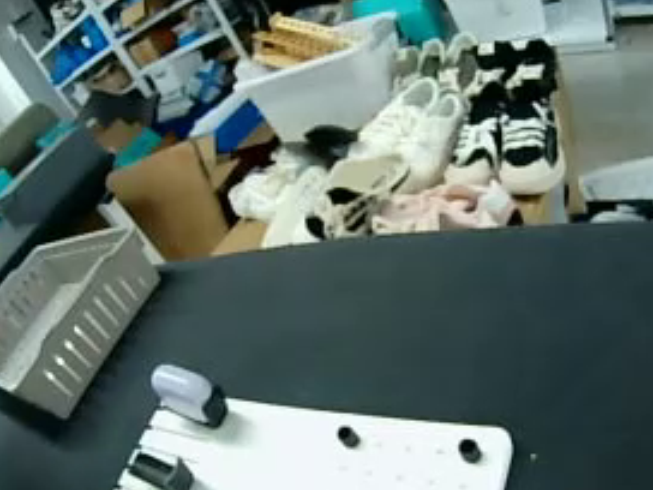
Can you see whether the surface at (135, 97) or the surface at (519, 18) is farther from the camera?
(a) the surface at (519, 18)
(b) the surface at (135, 97)
=> b
What's the length of the vector from the surface at (519, 18) to the surface at (128, 99)?
(a) 1.26 meters
(b) 6.21 meters
(c) 3.65 meters
(d) 2.14 meters
=> c
I want to know how far the surface at (222, 51) is from the camera.
(a) 3.67 meters
(b) 1.79 meters
=> a
What's the depth of the surface at (181, 186) in this frame?
(a) 4.38 meters
(b) 2.73 meters
(c) 1.06 meters
(d) 1.70 meters
=> d
